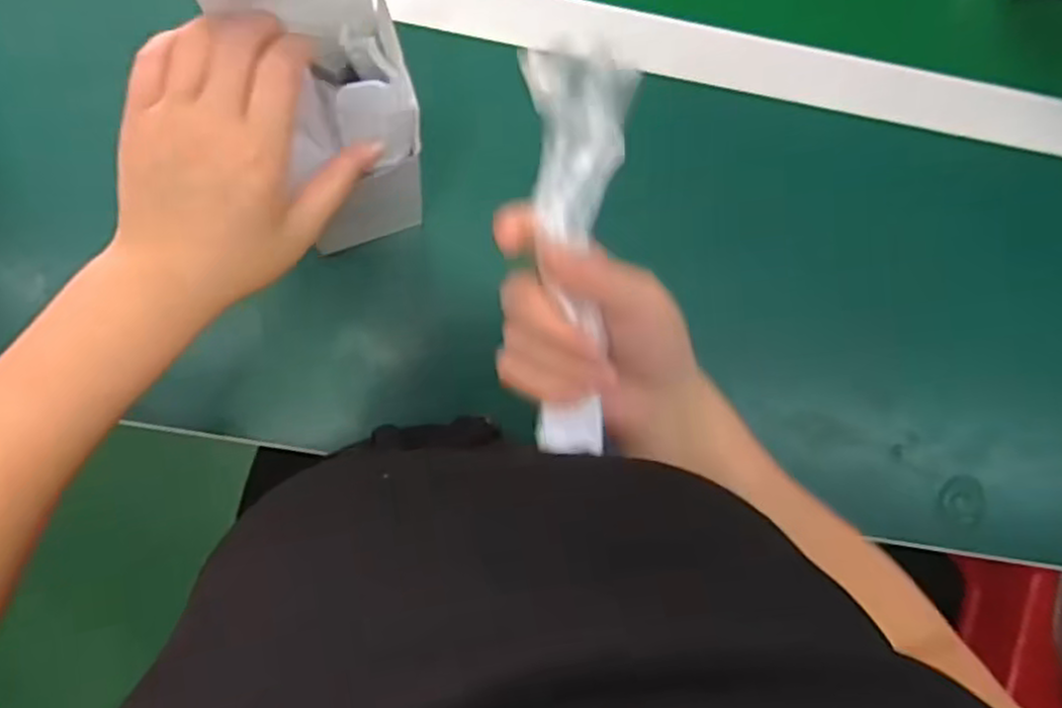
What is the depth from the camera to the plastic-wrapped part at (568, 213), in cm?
31.2
